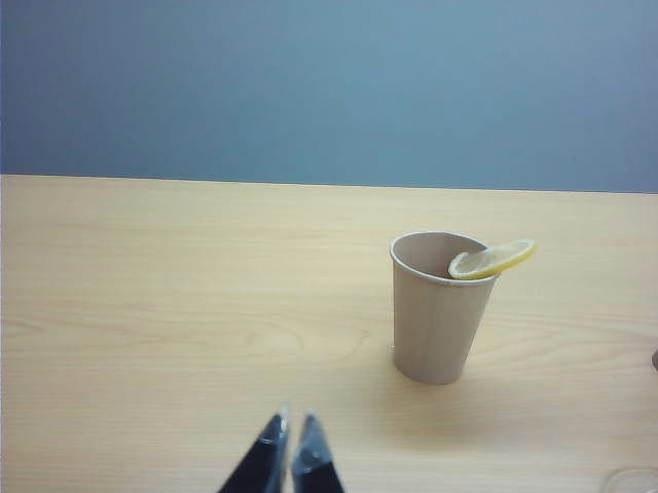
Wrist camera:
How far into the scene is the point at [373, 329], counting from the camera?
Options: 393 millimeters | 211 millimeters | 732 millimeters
393 millimeters

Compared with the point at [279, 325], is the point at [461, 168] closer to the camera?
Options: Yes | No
No

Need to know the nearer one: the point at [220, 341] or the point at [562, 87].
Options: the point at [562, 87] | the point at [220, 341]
the point at [220, 341]

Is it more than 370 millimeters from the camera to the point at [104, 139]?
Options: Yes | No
Yes

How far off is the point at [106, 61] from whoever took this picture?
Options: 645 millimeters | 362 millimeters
645 millimeters

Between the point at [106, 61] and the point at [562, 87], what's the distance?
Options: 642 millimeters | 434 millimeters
642 millimeters

